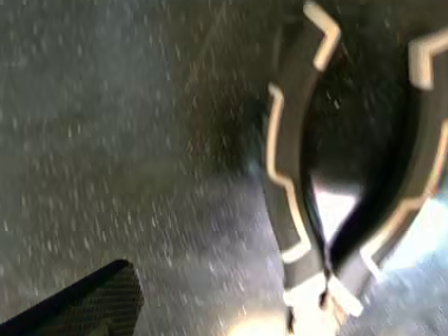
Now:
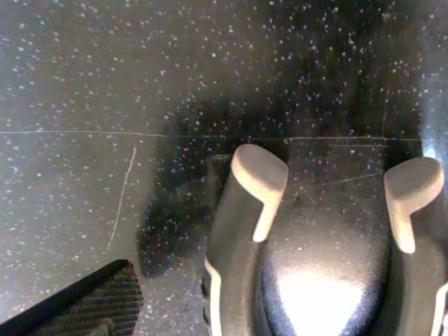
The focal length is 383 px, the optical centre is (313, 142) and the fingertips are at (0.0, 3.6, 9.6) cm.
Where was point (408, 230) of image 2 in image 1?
[429, 70]
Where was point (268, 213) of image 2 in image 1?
[327, 44]
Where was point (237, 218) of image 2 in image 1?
[302, 42]
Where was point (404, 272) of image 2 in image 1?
[421, 108]
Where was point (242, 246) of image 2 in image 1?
[304, 68]
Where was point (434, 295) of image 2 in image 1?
[441, 125]
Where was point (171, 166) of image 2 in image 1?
[249, 23]
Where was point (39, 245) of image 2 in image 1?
[131, 83]
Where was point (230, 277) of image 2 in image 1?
[291, 91]
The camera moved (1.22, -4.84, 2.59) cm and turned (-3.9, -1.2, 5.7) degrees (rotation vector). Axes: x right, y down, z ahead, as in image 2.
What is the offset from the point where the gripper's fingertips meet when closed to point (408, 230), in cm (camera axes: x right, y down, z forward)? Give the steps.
In image 1: (429, 70)
Lens distortion: small
Corrected for the turn = (429, 70) rotated by (3.9, 1.2, -5.7) degrees = (431, 30)
Disparity in y = 30 - 230 = -200 px
Pixels from centre = 30 - 142 = -112 px
Depth = (focal length × move down - pixels from centre × move ahead) / disparity = (383 × (-4.84) - (-112) × 2.59) / (-200) = (-1853.72 - (-290.08)) / (-200) = -1563.64 / (-200) = 7.8 cm
Right of the camera = (x - centre x) × depth / focal length = (408 - 313) × 7.8 / 383 = 1.9 cm
Down from the camera = (y - centre y) × depth / focal length = (230 - 142) × 7.8 / 383 = 1.8 cm
From the fingertips = (right, down, depth) - fingertips = (1.9, 1.8, 7.8) - (0.0, 3.6, 9.6) = (1.9, -1.8, -1.8) cm
If I closed now, would that point be between the fingertips? no
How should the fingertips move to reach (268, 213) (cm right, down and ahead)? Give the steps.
In image 1: (327, 44)
Lens distortion: small
Corrected for the turn = (327, 44) rotated by (3.9, 1.2, -5.7) degrees = (324, 14)
Disparity in y = 14 - 213 = -199 px
Pixels from centre = 14 - 142 = -128 px
Depth = (focal length × move down - pixels from centre × move ahead) / disparity = (383 × (-4.84) - (-128) × 2.59) / (-199) = (-1853.72 - (-331.52)) / (-199) = -1522.2 / (-199) = 7.6 cm
Right of the camera = (x - centre x) × depth / focal length = (268 - 313) × 7.6 / 383 = -0.9 cm
Down from the camera = (y - centre y) × depth / focal length = (213 - 142) × 7.6 / 383 = 1.4 cm
From the fingertips = (right, down, depth) - fingertips = (-0.9, 1.4, 7.6) - (0.0, 3.6, 9.6) = (-0.9, -2.2, -2.0) cm
If I closed now, would that point be between the fingertips? no
